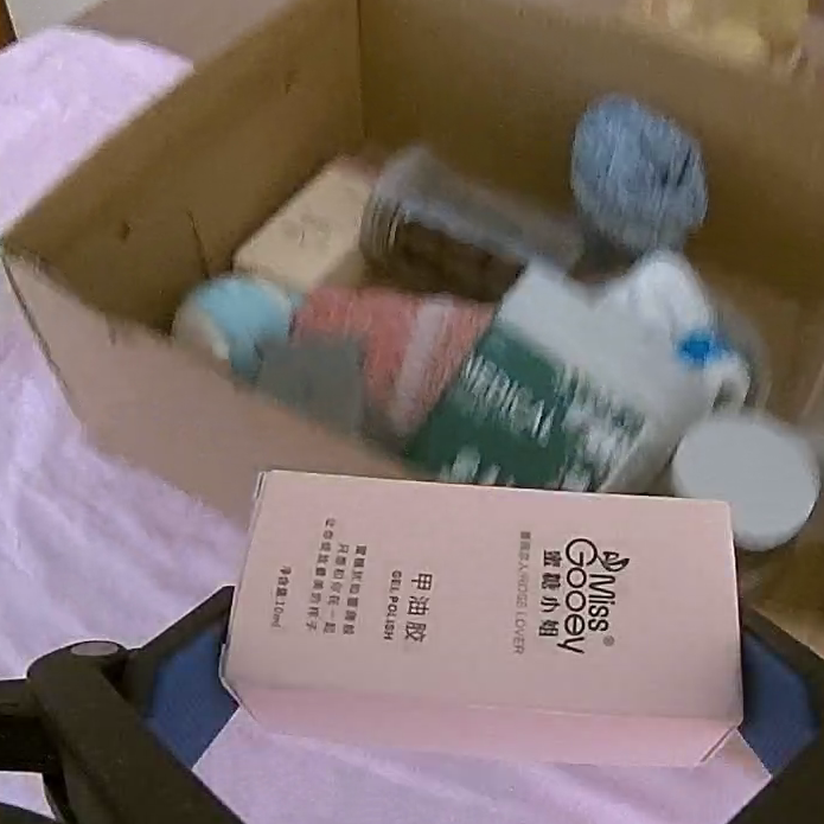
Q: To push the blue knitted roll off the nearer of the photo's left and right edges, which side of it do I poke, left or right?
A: left
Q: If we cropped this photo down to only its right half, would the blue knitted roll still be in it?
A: yes
